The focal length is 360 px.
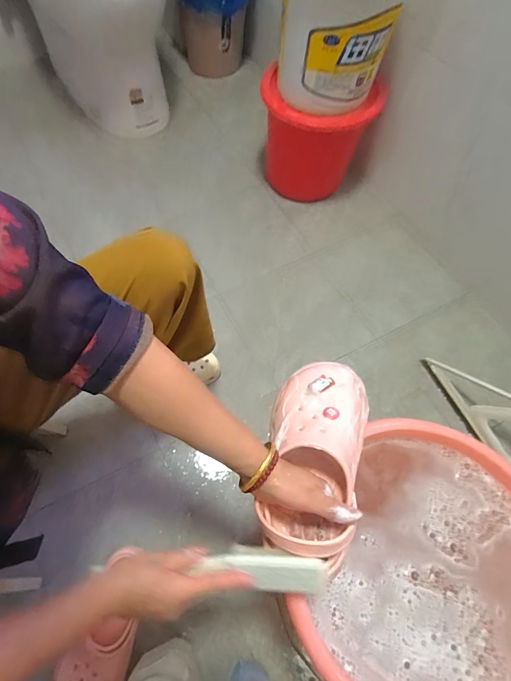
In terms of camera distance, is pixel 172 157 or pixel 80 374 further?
pixel 172 157

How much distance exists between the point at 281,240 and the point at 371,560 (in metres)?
0.874

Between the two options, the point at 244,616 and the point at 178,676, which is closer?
the point at 178,676

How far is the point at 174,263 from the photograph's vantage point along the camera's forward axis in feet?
1.450

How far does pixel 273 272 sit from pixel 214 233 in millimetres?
254

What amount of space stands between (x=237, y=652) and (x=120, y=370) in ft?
2.060

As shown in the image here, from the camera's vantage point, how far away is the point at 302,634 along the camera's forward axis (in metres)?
0.390

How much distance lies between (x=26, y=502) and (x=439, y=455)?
1.904 ft

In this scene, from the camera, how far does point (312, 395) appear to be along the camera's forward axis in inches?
18.33

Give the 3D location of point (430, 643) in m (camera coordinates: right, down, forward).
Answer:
(0.200, 0.353, 0.421)

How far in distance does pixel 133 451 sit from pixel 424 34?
1.205 metres

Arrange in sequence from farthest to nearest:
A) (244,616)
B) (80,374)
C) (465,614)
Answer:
(244,616) → (465,614) → (80,374)

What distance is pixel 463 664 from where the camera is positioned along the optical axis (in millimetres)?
417

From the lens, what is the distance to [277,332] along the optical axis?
92.7 centimetres

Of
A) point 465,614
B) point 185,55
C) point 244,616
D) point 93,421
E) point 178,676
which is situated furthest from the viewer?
point 185,55

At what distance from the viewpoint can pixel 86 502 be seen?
71.6cm

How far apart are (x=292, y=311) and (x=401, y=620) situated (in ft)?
2.235

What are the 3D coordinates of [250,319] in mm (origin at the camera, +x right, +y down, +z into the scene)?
(-20, -52, 945)

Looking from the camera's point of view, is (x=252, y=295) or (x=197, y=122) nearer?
(x=252, y=295)

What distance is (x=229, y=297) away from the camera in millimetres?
980

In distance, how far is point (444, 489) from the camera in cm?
50.7

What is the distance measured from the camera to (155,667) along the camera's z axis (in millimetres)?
514

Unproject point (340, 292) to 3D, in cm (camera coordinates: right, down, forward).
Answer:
(21.8, -12.6, 101.4)
